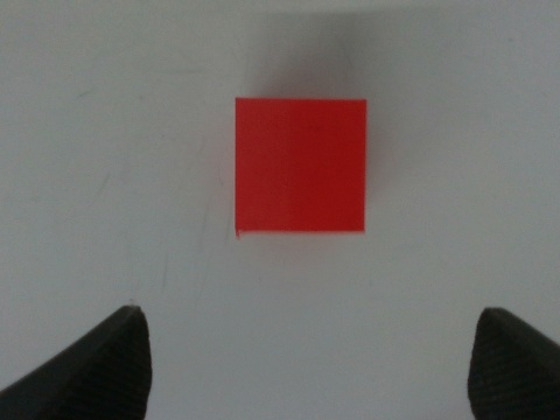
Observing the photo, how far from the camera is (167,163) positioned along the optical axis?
24.4 cm

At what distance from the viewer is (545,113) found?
0.252m

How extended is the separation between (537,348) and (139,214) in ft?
0.613

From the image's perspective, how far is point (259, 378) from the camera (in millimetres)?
253

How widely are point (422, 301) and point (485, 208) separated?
5.4 centimetres

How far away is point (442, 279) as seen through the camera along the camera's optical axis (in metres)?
0.255

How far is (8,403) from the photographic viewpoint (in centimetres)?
7.6

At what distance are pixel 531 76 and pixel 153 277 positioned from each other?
7.91 inches

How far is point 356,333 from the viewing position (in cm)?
25.4

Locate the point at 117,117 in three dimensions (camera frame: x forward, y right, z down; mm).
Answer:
(241, -75, -42)

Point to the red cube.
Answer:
(299, 166)

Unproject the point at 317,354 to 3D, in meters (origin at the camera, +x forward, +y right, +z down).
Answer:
(0.254, 0.018, 0.069)

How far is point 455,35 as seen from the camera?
24.8 centimetres

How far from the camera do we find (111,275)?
0.245 metres

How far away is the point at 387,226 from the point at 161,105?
12.0 cm
